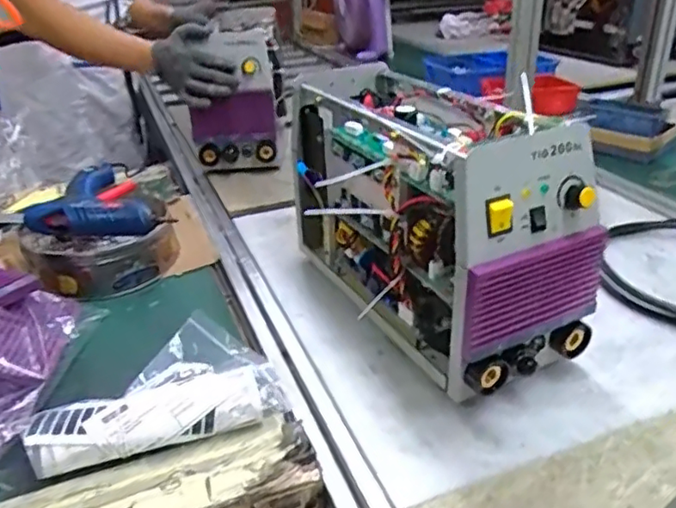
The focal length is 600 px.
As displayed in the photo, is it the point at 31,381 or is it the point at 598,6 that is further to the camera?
the point at 598,6

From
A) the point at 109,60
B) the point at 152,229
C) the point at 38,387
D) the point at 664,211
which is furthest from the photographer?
the point at 109,60

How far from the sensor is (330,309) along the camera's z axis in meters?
0.715

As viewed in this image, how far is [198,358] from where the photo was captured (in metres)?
0.570

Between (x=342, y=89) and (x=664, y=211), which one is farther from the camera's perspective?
(x=664, y=211)

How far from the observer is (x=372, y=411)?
1.856ft

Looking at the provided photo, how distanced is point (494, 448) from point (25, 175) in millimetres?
642

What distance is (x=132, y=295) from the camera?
28.70 inches

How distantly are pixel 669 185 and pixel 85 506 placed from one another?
0.988 m

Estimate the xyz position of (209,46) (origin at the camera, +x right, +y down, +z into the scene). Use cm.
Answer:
(-23.3, -37.5, 109.2)

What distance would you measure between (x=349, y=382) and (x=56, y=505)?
273 millimetres

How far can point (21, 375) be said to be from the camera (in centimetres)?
54.3

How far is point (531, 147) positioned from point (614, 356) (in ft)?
0.870

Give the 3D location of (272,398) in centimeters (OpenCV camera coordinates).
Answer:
(-5.8, 12.6, 52.8)

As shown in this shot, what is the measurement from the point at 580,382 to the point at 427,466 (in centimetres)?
19.0

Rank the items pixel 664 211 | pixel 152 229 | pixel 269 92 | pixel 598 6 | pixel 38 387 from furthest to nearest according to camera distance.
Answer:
pixel 598 6 > pixel 269 92 > pixel 664 211 > pixel 152 229 > pixel 38 387

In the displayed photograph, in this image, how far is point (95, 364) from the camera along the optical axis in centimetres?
60.7

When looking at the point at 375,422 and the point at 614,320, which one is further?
the point at 614,320

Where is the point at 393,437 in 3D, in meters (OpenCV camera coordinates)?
(0.049, 0.163, 0.536)

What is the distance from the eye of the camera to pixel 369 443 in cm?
52.8

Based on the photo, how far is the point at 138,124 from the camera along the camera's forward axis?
1.332 m

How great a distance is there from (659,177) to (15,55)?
1.114m

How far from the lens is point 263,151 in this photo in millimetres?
1096
